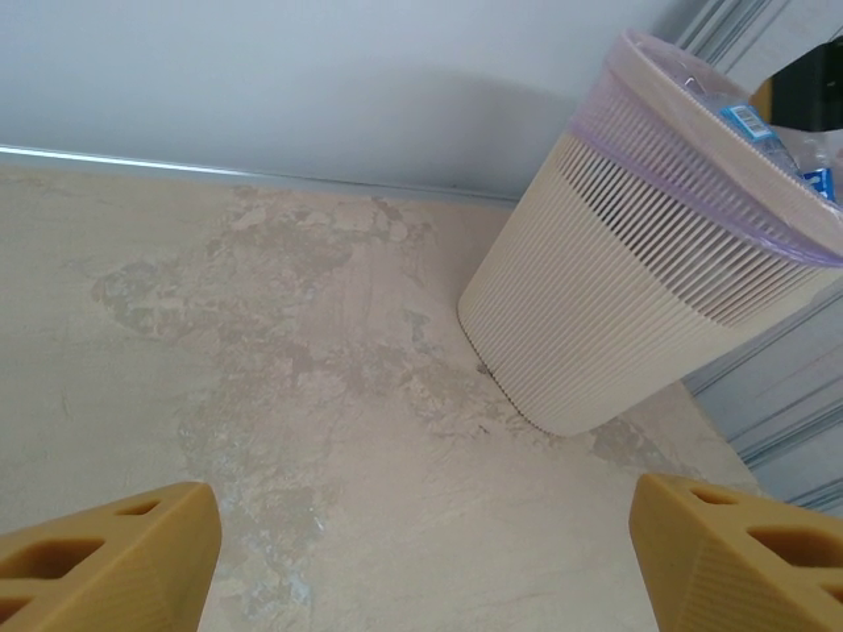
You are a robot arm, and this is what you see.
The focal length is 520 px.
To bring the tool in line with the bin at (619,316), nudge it right.
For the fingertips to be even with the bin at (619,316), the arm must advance 30.1 cm.
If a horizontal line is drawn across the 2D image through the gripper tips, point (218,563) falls below it.
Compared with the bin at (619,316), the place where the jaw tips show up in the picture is lower.
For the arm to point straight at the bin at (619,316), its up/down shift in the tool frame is 11.2 cm down.
